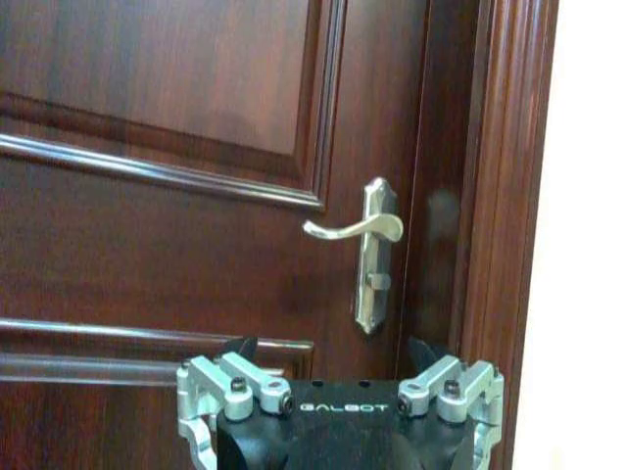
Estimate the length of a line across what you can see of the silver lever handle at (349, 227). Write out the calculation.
Real size: about 11.8 cm
Endpoints: (303, 227), (403, 227)
Size in the image = 403 - 303 = 100 px
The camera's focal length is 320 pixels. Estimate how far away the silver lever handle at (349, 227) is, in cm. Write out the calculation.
Distance from the camera = focal length * real size / size in the image = 320 * 11.8 / 100 = 37.8 cm
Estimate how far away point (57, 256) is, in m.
0.34
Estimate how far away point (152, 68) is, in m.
0.35
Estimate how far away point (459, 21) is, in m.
0.37
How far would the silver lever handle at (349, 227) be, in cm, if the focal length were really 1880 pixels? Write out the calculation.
Distance from the camera = focal length * real size / size in the image = 1880 * 11.8 / 100 = 221.8 cm
